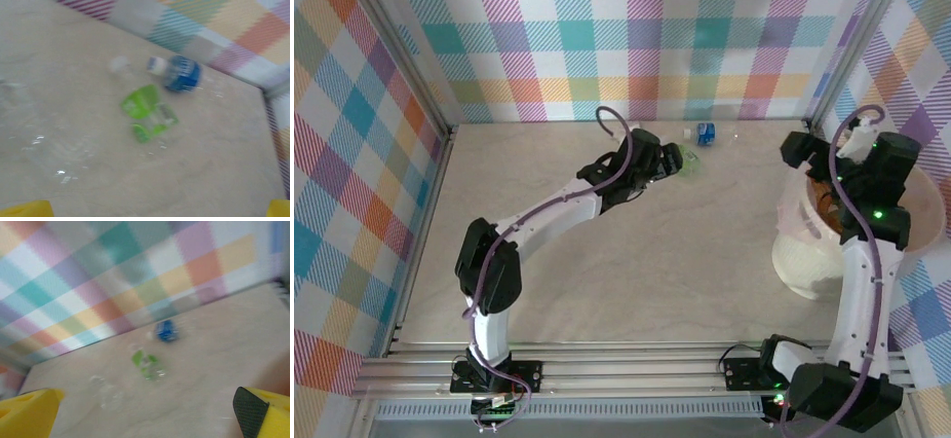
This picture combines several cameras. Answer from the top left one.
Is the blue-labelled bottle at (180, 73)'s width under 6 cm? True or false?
false
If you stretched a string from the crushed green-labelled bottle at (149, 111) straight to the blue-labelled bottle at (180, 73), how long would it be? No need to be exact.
11 cm
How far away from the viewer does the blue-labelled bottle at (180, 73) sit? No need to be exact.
37 cm
